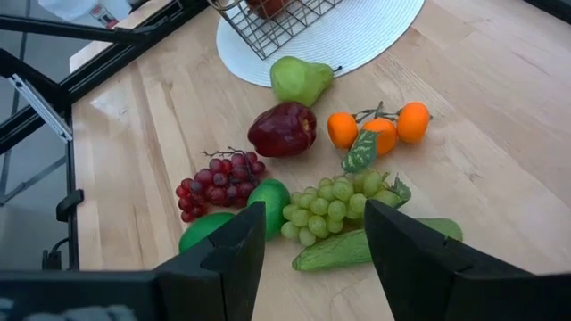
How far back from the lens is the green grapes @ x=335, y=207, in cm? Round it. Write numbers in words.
twenty-eight centimetres
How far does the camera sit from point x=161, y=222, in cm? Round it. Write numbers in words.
forty-one centimetres
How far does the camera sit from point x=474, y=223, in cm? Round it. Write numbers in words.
twenty-eight centimetres
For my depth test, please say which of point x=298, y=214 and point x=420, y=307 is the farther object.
point x=298, y=214
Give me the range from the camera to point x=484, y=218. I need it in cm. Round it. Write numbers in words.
twenty-eight centimetres
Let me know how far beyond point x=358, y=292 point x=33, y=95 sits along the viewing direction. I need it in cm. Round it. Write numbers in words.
twenty-seven centimetres
